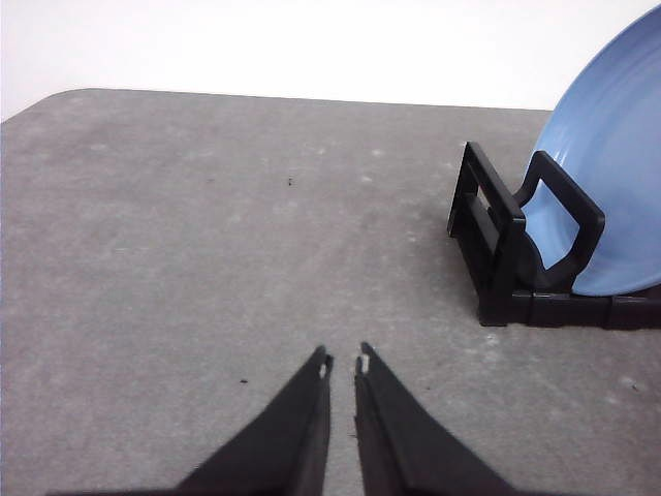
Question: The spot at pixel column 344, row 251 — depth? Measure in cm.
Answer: About 36.8 centimetres from the camera.

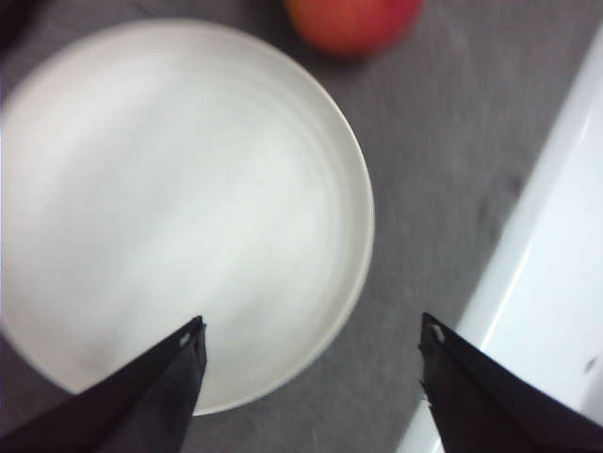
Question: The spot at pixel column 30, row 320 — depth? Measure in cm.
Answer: About 21.7 centimetres from the camera.

